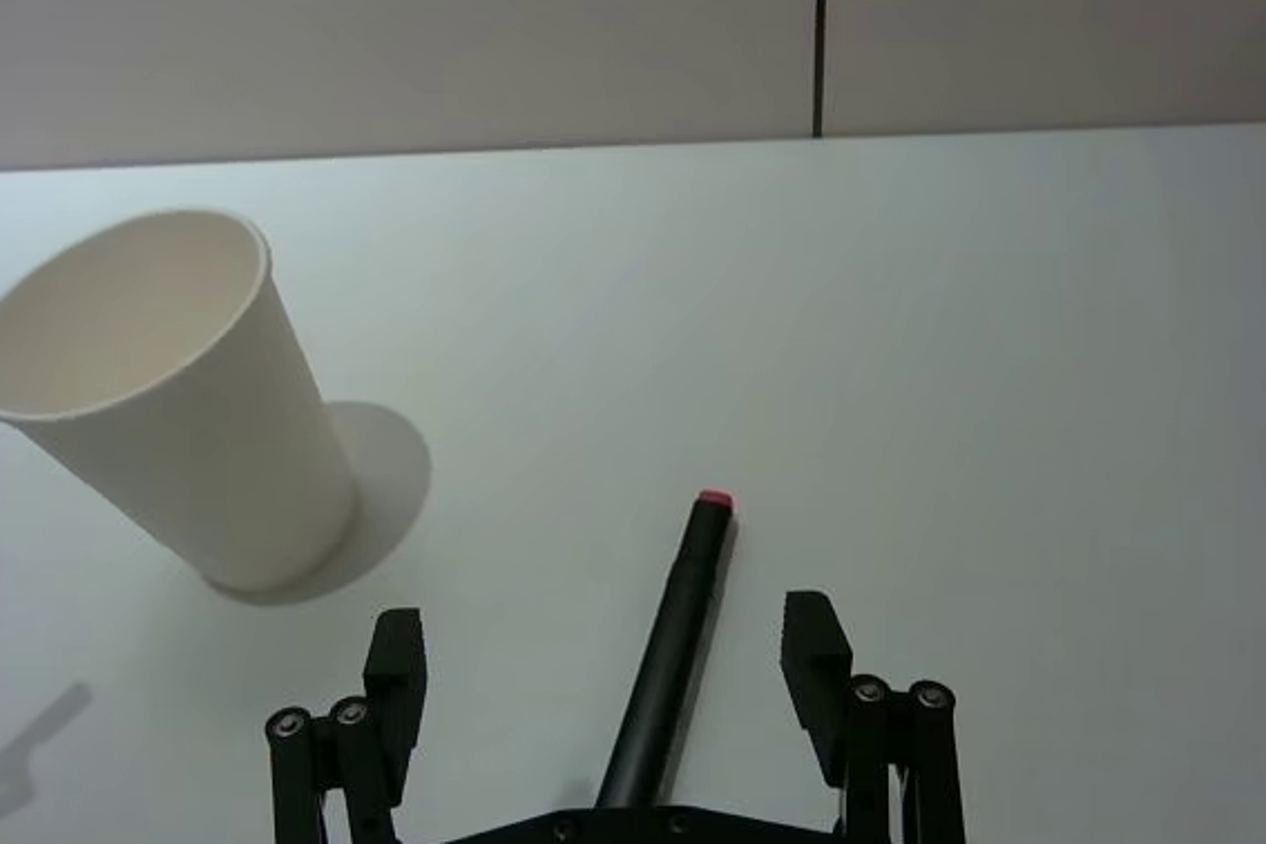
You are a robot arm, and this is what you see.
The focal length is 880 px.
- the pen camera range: 266 millimetres
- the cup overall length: 130 millimetres
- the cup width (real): 82 millimetres
